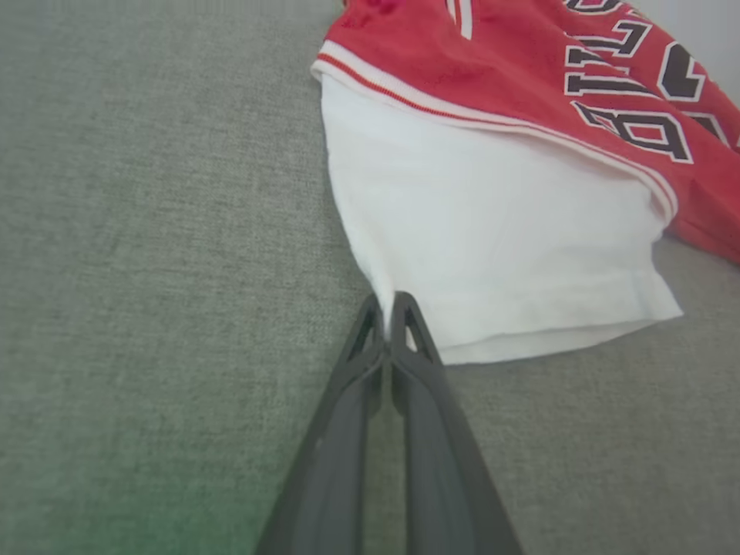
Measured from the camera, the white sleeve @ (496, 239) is 0.13 m away.
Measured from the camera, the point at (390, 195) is 0.14 m away.
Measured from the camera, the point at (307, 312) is 0.11 m away.
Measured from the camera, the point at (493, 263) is 0.13 m away.
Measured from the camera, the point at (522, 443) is 0.10 m away.
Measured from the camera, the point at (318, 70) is 0.15 m away.
